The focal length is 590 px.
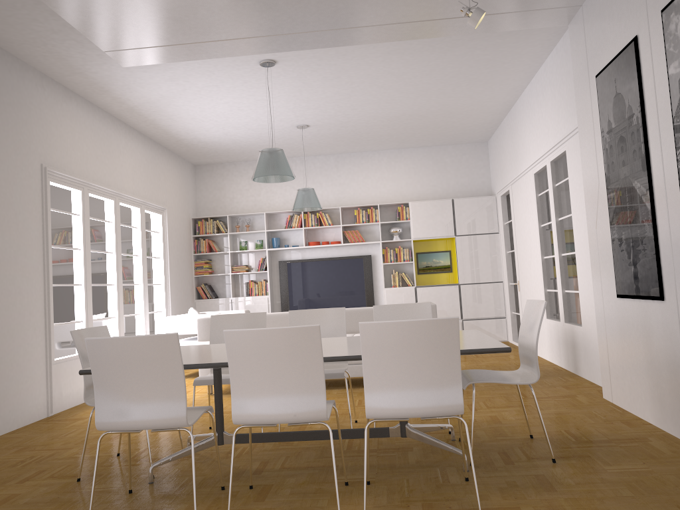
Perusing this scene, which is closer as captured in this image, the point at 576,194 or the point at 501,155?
the point at 576,194

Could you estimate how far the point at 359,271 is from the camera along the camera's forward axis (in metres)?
10.4

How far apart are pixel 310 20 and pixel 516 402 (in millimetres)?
3705

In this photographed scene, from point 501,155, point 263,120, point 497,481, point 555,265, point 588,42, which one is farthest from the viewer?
point 501,155

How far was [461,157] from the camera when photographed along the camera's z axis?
34.6ft

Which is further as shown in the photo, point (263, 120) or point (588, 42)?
point (263, 120)

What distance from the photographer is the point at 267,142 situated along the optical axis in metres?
9.57

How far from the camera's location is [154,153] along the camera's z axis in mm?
8996

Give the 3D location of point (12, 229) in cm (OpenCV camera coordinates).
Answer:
(-303, -12, 545)

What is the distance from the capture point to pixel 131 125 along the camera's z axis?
321 inches

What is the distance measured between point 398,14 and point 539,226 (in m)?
3.70

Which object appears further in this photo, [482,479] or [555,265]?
[555,265]

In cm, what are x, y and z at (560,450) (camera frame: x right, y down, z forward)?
(137, 129, 366)

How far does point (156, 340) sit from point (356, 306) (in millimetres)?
7604

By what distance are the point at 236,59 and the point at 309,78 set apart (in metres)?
0.98

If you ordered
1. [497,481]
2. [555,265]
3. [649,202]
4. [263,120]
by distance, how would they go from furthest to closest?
[263,120]
[555,265]
[649,202]
[497,481]

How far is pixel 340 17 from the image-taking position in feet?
16.0

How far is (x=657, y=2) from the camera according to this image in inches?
144

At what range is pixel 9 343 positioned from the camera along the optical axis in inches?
208

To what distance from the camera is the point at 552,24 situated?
5282 millimetres

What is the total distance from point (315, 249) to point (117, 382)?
302 inches

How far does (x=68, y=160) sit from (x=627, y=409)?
5.99m

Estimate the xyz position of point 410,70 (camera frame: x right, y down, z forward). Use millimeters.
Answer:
(805, -1965, 6703)
